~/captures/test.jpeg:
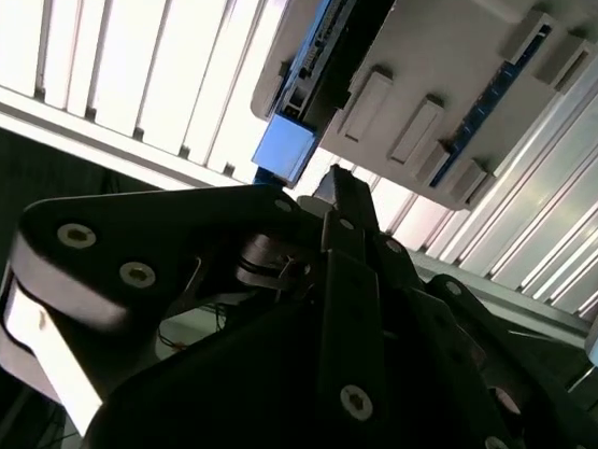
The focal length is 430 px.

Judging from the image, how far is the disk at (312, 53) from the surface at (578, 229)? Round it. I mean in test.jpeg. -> 0.34 m.
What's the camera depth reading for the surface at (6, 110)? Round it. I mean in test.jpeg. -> 0.35 m.
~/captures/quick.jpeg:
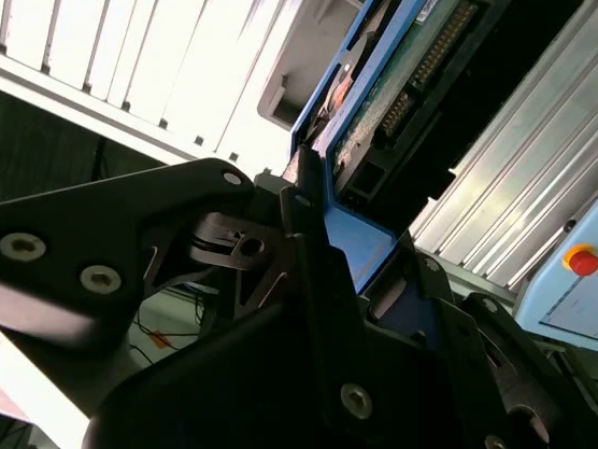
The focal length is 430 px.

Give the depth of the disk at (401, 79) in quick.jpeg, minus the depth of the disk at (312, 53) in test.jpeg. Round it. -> -0.05 m.
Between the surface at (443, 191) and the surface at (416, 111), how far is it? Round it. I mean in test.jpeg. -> 0.08 m.
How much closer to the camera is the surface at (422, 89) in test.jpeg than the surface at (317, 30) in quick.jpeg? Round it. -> 0.07 m.
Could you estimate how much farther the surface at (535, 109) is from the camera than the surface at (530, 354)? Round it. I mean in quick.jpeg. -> 0.33 m.
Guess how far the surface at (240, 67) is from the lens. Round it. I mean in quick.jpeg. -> 0.42 m.
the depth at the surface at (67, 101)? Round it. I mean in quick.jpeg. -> 0.44 m.
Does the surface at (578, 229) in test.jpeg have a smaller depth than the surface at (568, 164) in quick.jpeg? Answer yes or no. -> Yes.
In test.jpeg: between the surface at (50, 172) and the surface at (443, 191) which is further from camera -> The surface at (50, 172).
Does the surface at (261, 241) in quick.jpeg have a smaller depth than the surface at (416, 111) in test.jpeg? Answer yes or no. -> Yes.
